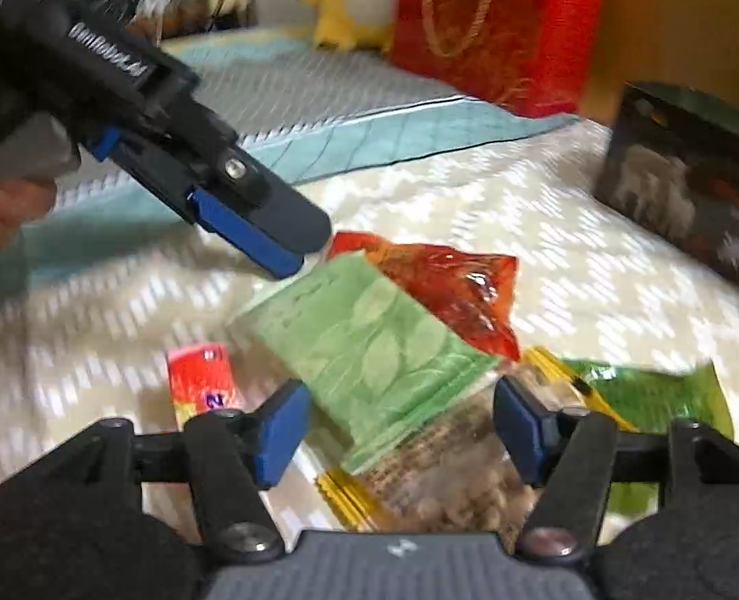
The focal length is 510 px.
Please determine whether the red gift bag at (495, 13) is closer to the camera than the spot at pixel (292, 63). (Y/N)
Y
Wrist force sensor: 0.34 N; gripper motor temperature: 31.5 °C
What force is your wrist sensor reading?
0.34 N
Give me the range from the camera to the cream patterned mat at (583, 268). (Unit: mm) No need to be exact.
254 mm
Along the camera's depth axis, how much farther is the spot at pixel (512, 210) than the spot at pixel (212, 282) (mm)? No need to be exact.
65 mm
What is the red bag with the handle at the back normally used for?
Carrying gifts or shopping
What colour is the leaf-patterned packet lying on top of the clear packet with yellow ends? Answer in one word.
Green
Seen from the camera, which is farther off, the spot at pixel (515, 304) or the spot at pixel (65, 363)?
The spot at pixel (515, 304)
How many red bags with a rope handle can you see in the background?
There is one red bag with a rope handle.
